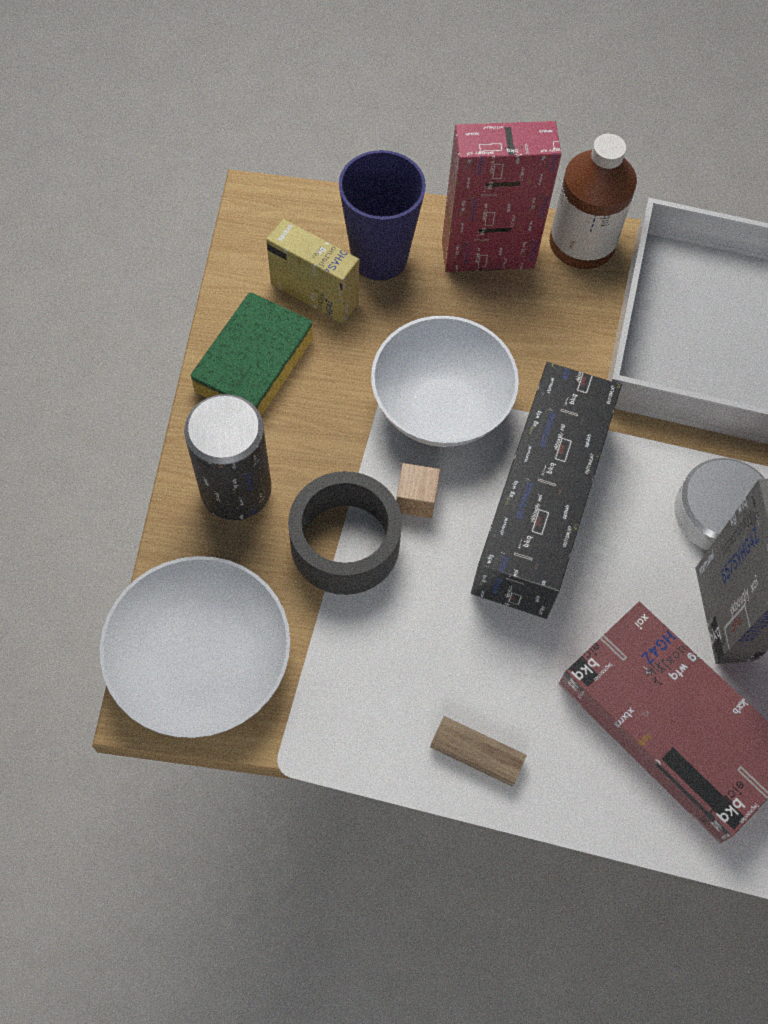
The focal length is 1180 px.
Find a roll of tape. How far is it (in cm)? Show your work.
Location: (353, 496)
Edge pixels: (345, 471), (345, 594)
Span in pixels = 594 - 471 = 123 px
True span ≈ 10.9 cm
Distance from the camera = focal length · true span / span in pixels = 1180 · 10.9 / 123 = 104.6 cm
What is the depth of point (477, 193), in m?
1.092
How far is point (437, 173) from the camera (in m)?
2.204
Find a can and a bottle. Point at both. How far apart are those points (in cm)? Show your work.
Can: pixel (229, 456), depth ≈ 97.0 cm
Bottle: pixel (593, 204), depth ≈ 111.8 cm
Gap in the image plane ≈ 40.8 cm
Depth gap = 111.8 - 97.0 = 14.8 cm
Distance = √(gap in the image plane² + depth gap²) = √(40.8² + 14.8²) = 43.4 cm
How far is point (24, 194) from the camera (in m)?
2.158
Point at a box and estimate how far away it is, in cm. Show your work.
Location: (546, 491)
Edge pixels: (509, 606), (586, 374)
Span in pixels = √((586 - 509)² + (606 - 374)²) = 244 px
True span ≈ 22.3 cm
Distance from the camera = focal length · true span / span in pixels = 1180 · 22.3 / 244 = 107.8 cm
